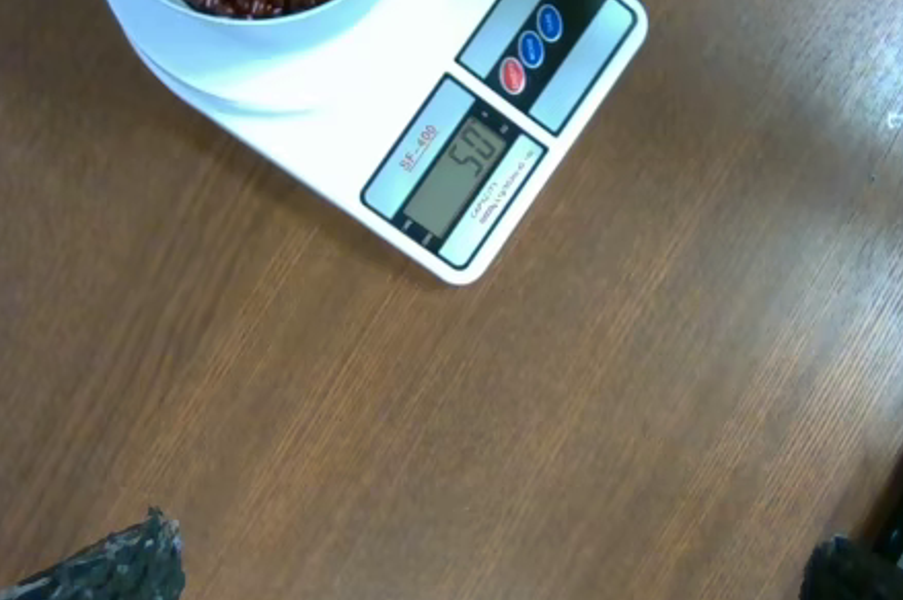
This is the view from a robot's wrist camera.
lateral and vertical fingertip move to the scale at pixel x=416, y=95 (mm; positive means right and up): [-37, 38]
the scale camera range (mm): 286
